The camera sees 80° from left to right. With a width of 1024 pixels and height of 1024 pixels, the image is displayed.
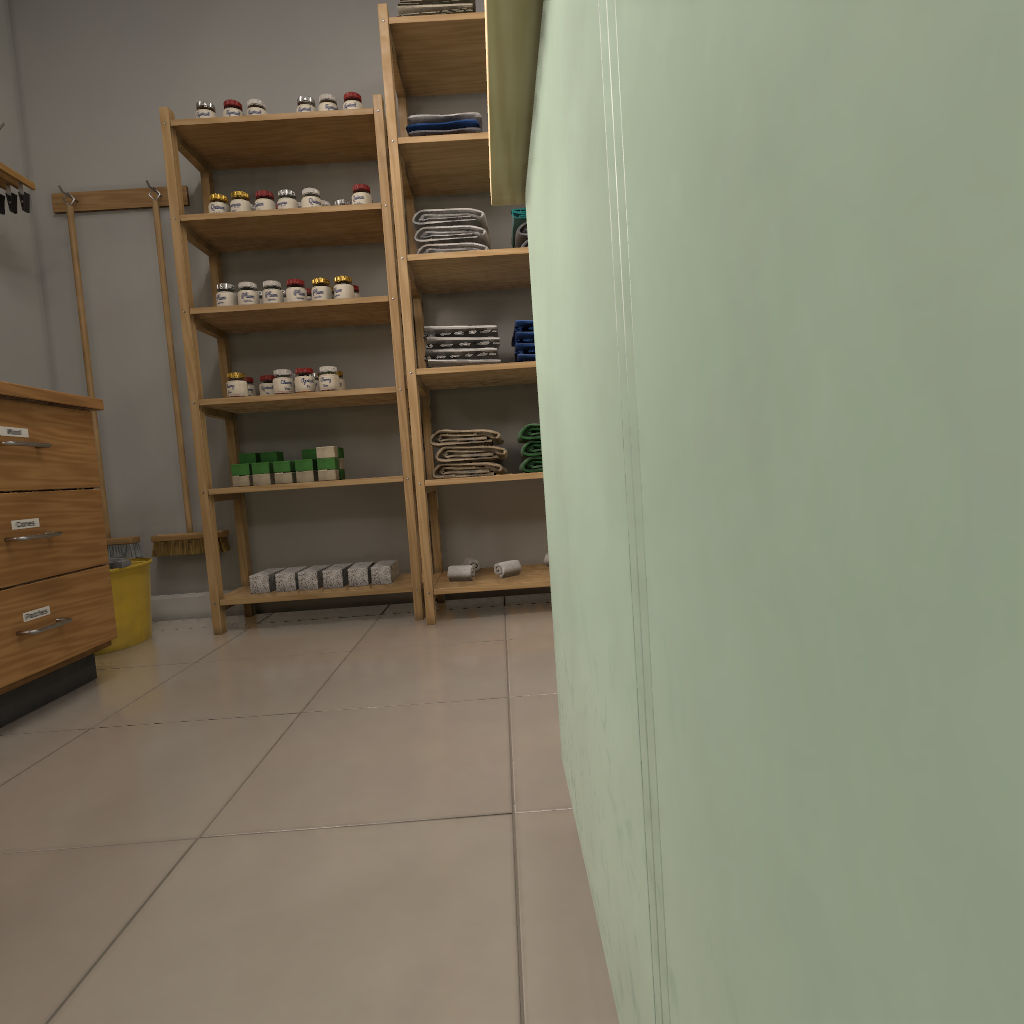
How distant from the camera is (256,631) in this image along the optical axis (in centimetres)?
210.0

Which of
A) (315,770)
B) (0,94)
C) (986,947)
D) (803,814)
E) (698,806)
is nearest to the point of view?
(986,947)

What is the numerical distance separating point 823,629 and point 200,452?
87.98 inches

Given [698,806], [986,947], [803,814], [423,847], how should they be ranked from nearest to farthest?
[986,947] < [803,814] < [698,806] < [423,847]

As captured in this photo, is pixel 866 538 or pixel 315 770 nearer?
pixel 866 538

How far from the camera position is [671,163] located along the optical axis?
0.608ft

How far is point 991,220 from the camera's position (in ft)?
0.231

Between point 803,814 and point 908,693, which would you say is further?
point 803,814

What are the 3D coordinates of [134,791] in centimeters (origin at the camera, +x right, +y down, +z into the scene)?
(-63.5, 47.0, 102.4)

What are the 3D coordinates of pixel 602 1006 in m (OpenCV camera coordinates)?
(0.083, 0.453, 0.557)

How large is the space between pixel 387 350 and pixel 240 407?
22.65 inches

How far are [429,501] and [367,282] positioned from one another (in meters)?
0.869

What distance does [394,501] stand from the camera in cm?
238.4

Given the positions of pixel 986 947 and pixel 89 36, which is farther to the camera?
pixel 89 36

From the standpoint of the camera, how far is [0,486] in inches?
51.77

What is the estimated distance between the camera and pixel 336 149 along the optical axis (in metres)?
2.182

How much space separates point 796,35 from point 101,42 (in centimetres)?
312.0

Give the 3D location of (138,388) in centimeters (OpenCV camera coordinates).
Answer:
(-143.1, -47.3, 233.4)

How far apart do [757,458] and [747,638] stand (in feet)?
0.150

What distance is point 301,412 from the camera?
92.63 inches

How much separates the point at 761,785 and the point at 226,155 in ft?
8.709

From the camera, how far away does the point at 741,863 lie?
167 mm

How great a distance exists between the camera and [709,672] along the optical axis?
183mm
